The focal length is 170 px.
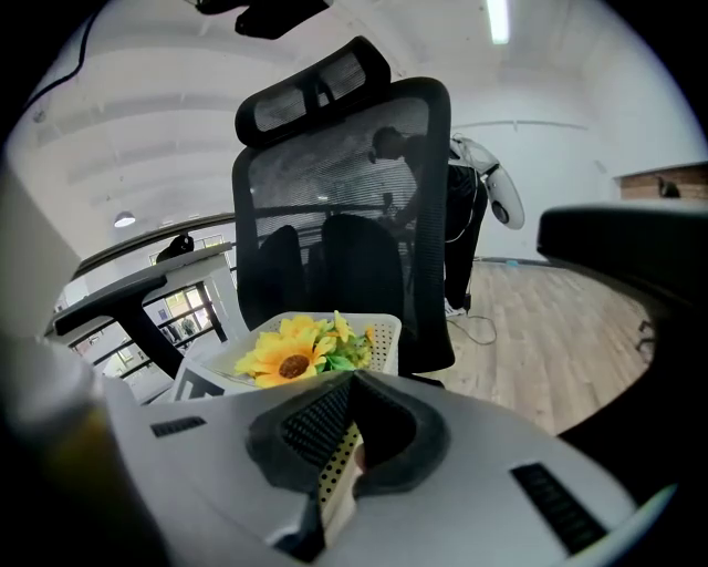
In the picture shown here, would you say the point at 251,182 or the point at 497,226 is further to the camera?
the point at 497,226

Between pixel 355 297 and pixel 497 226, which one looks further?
pixel 497 226

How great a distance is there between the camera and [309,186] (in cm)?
27.7

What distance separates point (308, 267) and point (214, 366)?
0.224m

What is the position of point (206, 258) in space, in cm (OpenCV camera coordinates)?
(-36.9, -6.7, 32.9)

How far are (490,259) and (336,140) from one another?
9.435 ft

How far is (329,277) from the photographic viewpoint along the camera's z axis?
11.32 inches

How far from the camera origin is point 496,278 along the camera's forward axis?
5.360 ft

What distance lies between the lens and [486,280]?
1.628 meters

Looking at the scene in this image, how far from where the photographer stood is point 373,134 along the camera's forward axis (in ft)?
0.734

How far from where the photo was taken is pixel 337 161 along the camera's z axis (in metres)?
0.253

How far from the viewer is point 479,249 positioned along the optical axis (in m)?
2.221

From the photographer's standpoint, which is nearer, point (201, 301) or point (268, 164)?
point (268, 164)

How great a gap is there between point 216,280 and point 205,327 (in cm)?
94.4

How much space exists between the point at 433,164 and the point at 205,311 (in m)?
1.388

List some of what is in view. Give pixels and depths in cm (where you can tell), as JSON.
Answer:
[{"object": "wooden floor", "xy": [553, 331]}, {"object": "black office chair", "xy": [331, 199], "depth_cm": 26.6}]

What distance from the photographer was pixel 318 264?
29.0 cm

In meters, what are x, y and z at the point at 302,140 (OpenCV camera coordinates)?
(-0.109, -0.297, 0.269)
